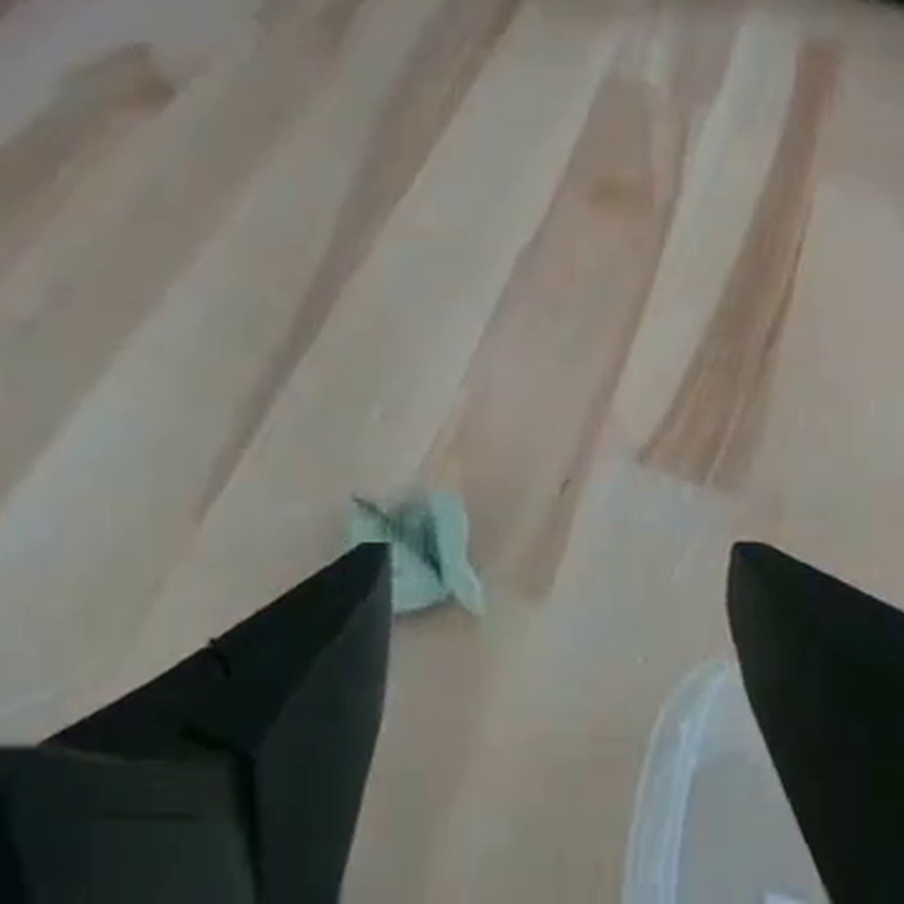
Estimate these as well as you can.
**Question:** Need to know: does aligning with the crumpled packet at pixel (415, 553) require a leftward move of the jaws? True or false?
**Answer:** true

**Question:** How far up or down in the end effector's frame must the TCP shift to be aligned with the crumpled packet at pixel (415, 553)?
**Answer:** down by 3.7 cm

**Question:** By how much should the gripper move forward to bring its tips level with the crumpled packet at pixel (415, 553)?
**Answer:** 7.9 cm

